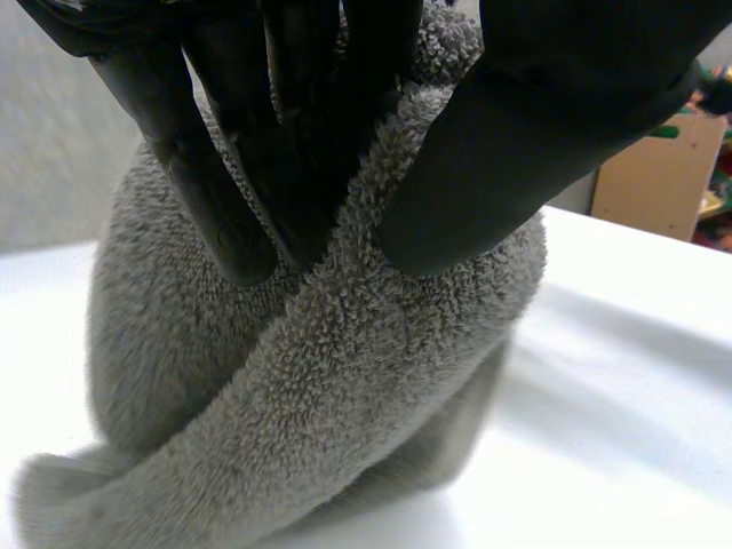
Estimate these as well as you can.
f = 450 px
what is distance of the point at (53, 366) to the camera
40.4 centimetres

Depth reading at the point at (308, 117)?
13.4 centimetres

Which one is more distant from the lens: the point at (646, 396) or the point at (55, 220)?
the point at (55, 220)

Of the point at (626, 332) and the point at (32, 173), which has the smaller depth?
the point at (626, 332)

